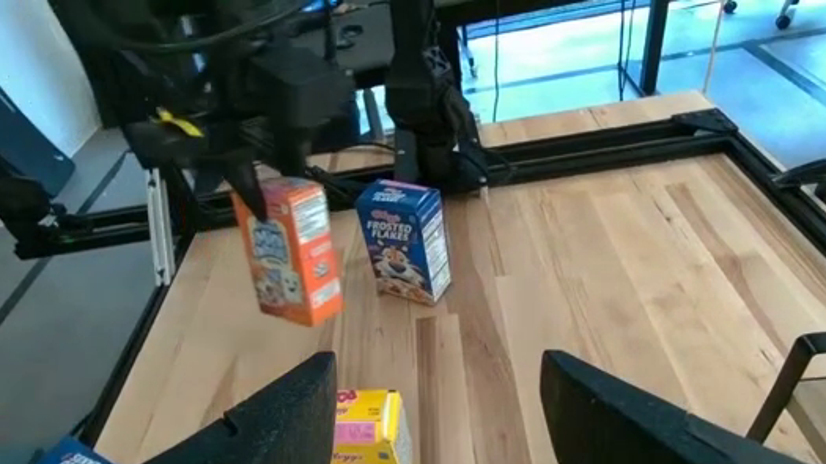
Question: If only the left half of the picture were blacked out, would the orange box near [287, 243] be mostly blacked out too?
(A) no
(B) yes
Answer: B

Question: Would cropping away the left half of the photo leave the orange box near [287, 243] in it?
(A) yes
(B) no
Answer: B

